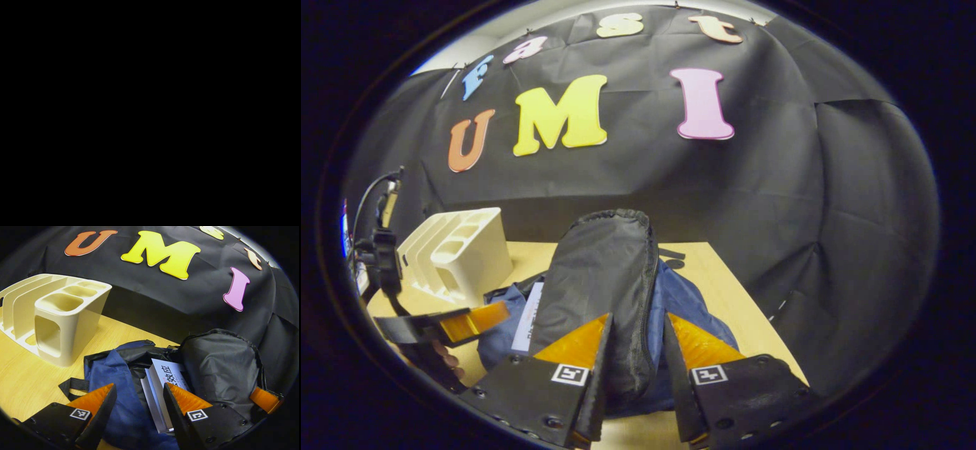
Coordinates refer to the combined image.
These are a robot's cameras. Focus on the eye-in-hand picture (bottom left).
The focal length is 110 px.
Q1. Which sits further from the lens, point x=185, y=311 or point x=101, y=298?
A1. Point x=185, y=311

Q2. Ranking the bag at x=116, y=371 and point x=94, y=377 by distance from the camera, which comes out farther?
A2. The bag at x=116, y=371

Q3. What distance is point x=100, y=267 from the camera at in centimeters?
A3. 40.8 cm

Q4. Give me the depth of point x=119, y=273. Use centimeters.
A4. 43.4 cm

Q5. Tell me the distance between the camera and point x=106, y=341. Use centimeters.
A5. 35.9 cm

